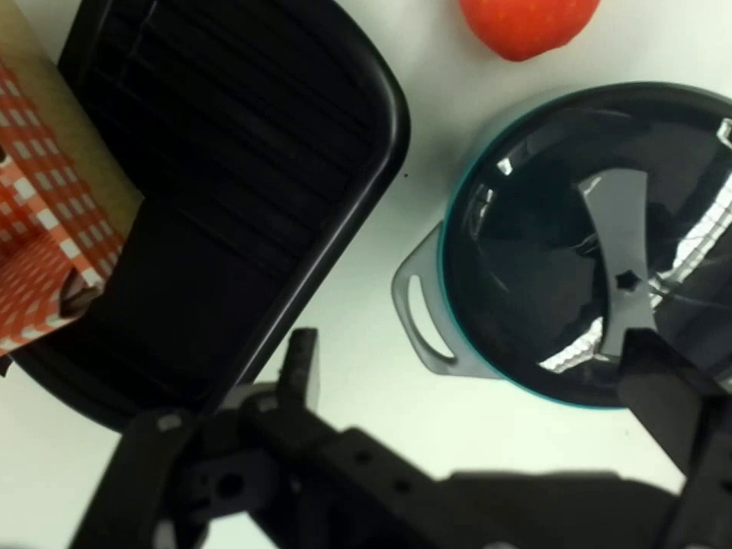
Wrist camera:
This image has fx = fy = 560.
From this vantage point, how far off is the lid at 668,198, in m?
Around 0.169 meters.

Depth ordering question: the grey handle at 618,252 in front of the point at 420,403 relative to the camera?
Yes.

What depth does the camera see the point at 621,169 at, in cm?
Around 16.9 centimeters.

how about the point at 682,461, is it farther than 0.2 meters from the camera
No.

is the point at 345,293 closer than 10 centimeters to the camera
No.

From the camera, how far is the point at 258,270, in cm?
Around 29.9 centimeters.

